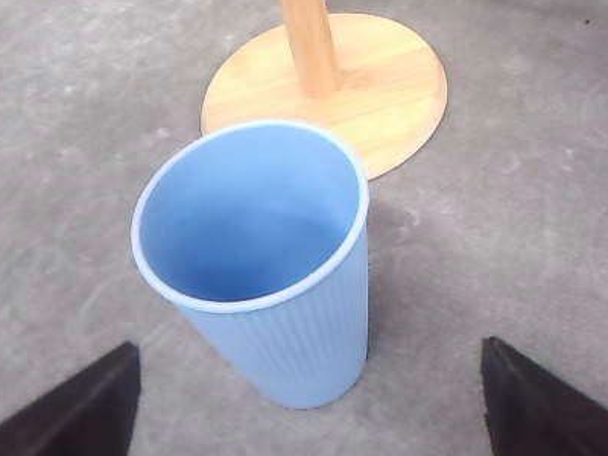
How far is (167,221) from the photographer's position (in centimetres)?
25.7

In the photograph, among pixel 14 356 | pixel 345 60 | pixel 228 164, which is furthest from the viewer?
pixel 345 60

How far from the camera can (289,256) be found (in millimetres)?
308

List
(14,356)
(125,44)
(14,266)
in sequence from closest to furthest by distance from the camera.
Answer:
(14,356) → (14,266) → (125,44)

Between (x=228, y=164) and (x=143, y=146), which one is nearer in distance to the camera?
(x=228, y=164)

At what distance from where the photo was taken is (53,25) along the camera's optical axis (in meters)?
0.537

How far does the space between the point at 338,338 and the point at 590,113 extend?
0.702 ft

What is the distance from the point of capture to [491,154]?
14.57 inches

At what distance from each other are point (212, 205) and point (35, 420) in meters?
0.182

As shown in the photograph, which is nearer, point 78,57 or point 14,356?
point 14,356

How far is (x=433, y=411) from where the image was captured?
291 mm

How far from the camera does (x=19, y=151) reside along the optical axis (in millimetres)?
448

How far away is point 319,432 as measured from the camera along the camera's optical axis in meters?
0.295

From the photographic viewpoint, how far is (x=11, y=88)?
494 mm

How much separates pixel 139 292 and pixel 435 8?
270 mm

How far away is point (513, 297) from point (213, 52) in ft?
0.896

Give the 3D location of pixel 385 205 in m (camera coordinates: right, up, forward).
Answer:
(0.043, 0.012, 0.363)

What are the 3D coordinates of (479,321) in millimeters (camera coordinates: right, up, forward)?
(79, -42, 311)

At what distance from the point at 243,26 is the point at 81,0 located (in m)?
0.156

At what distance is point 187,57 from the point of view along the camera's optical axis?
0.477 metres

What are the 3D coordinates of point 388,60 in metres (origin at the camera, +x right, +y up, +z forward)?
(0.052, 0.103, 0.416)

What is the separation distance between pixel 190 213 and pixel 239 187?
0.023 m

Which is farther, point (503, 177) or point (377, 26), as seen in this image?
point (377, 26)
